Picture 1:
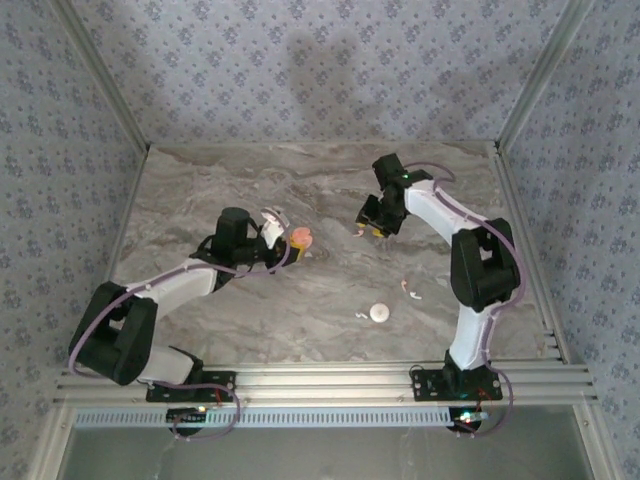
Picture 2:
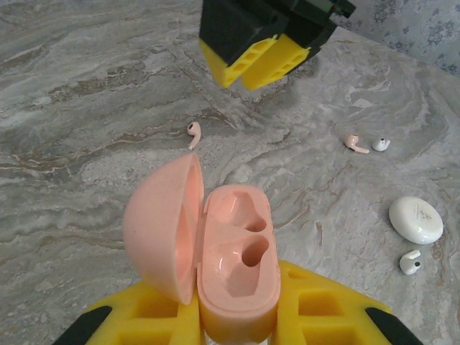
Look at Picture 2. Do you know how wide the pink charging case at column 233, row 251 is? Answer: 0.040 m.
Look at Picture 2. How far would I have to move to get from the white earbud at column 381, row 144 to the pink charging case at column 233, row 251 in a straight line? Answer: 0.330 m.
